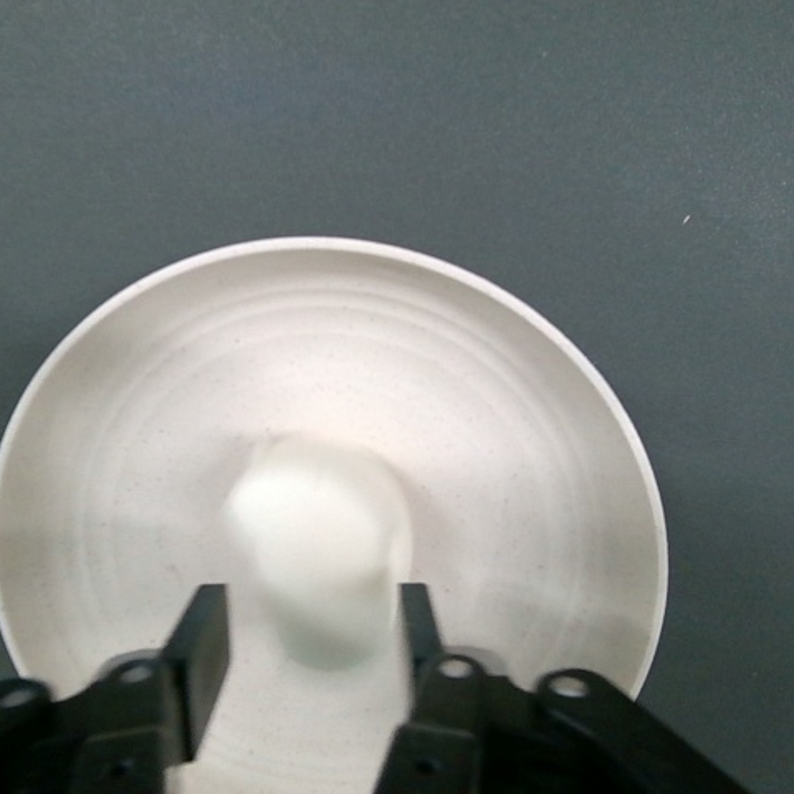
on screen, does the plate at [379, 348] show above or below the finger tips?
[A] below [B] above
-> [B]
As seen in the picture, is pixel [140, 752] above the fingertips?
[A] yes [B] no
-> [B]
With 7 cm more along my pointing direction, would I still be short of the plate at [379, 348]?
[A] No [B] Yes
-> [A]
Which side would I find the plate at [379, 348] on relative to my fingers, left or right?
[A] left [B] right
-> [B]
